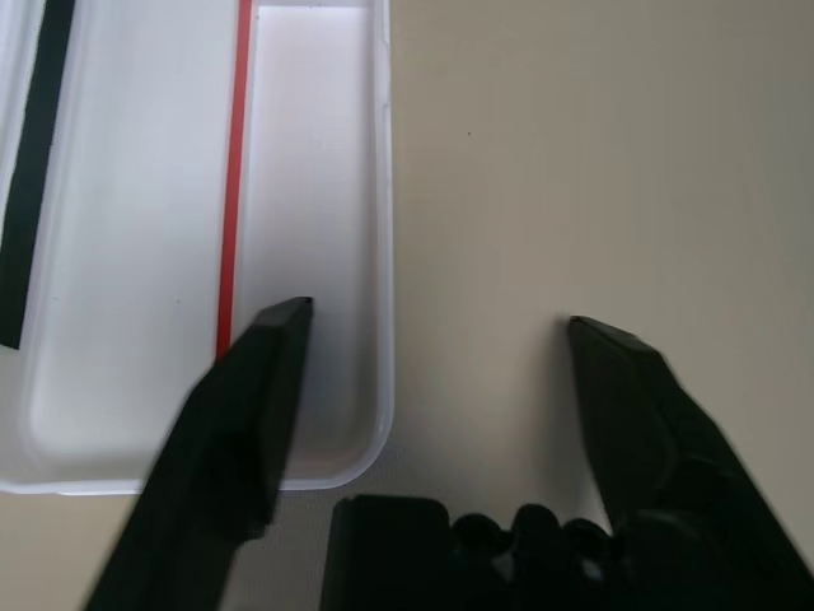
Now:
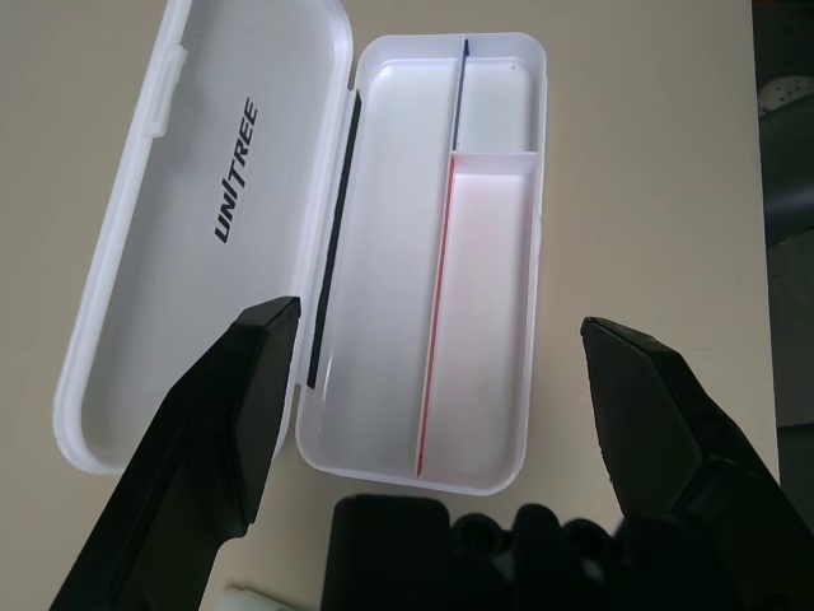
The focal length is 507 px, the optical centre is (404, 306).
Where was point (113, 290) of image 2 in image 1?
out of view
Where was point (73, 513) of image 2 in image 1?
out of view
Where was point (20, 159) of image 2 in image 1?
out of view
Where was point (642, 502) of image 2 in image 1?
on the gripper
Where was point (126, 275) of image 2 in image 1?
out of view
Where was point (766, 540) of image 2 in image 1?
on the gripper
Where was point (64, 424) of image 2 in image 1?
out of view
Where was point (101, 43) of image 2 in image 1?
out of view
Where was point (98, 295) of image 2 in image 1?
out of view
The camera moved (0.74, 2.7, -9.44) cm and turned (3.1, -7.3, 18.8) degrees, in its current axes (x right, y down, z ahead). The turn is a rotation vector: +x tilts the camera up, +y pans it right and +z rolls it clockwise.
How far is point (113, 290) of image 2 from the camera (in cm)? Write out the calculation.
Match in image 1: out of view, so can't triangulate
Estimated depth ≈ 12.7 cm
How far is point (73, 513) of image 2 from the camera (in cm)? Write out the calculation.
Match in image 1: out of view, so can't triangulate
Estimated depth ≈ 20.9 cm
